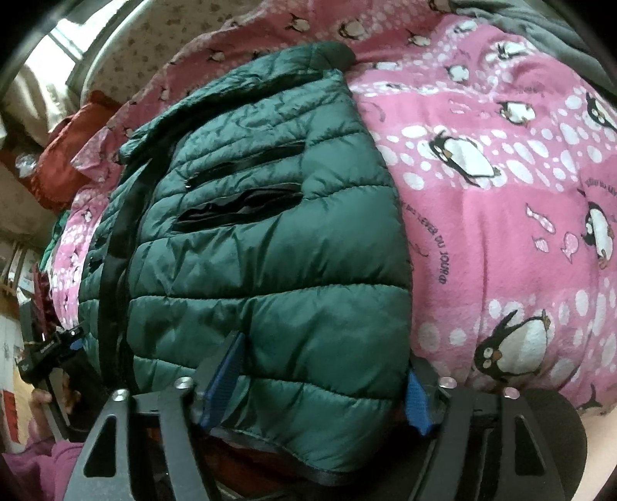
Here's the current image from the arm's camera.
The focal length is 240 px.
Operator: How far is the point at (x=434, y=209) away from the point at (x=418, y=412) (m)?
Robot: approx. 0.107 m
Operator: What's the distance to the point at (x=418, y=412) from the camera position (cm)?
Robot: approx. 6.6 cm
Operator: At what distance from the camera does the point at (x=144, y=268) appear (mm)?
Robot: approx. 153 mm
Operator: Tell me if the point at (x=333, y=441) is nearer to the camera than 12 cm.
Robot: yep
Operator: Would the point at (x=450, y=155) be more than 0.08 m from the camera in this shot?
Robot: yep
